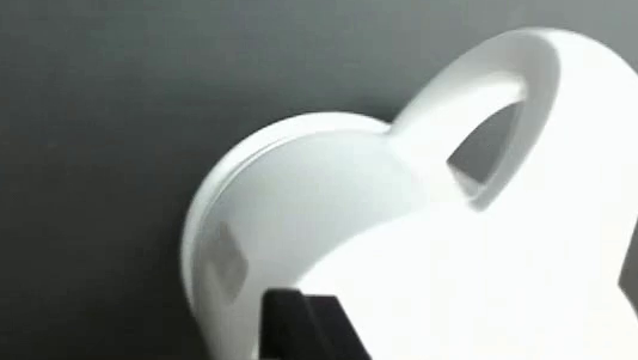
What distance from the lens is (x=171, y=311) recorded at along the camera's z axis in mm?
430

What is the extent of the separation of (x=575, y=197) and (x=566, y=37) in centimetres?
7.0

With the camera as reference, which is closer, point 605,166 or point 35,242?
point 605,166

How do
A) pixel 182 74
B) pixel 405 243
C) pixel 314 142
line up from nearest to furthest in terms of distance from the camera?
pixel 405 243 → pixel 314 142 → pixel 182 74

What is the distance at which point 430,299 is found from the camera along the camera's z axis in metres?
0.256

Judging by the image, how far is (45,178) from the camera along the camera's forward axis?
0.403m

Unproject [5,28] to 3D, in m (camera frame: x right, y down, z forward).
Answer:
(-0.141, -0.070, 0.385)

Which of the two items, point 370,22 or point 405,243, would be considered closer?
point 405,243

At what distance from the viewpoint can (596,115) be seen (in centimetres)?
27.3

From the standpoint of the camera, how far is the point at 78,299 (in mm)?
418

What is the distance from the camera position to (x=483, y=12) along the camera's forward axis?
43.1 cm

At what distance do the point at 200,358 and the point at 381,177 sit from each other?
178 millimetres

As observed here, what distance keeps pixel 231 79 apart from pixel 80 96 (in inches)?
2.77

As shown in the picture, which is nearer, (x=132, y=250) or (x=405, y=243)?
(x=405, y=243)

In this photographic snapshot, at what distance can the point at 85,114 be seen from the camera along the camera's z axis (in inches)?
15.76

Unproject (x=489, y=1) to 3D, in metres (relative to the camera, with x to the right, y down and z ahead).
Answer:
(0.075, -0.080, 0.431)

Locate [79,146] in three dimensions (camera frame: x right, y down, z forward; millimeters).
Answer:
(-112, -16, 403)

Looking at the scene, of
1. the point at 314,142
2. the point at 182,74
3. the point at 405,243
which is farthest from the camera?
the point at 182,74

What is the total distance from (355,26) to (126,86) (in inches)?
4.28

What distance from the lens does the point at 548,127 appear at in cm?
27.2

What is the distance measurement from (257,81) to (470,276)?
188 mm

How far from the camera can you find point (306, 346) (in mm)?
145

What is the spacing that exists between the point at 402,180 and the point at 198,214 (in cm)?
13.5
